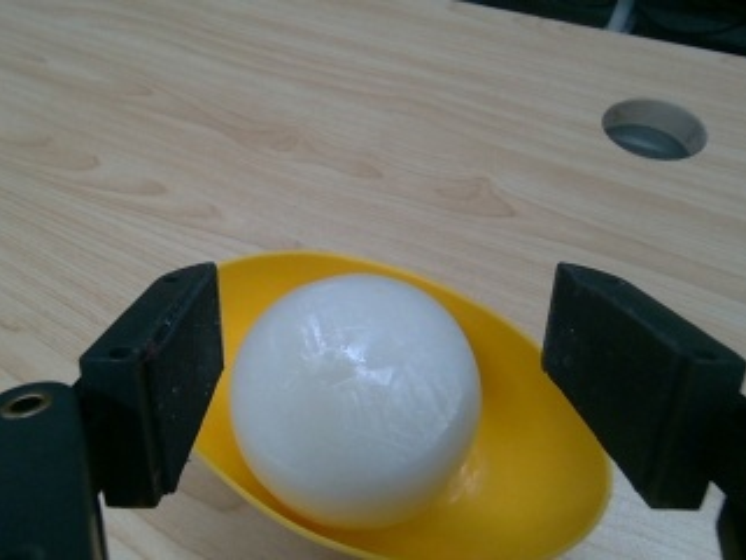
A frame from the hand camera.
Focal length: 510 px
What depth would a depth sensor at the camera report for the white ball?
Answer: 0.121 metres
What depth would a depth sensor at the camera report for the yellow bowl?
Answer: 0.128 metres
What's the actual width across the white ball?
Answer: 0.062 metres
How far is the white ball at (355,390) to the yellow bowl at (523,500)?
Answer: 0.052 metres
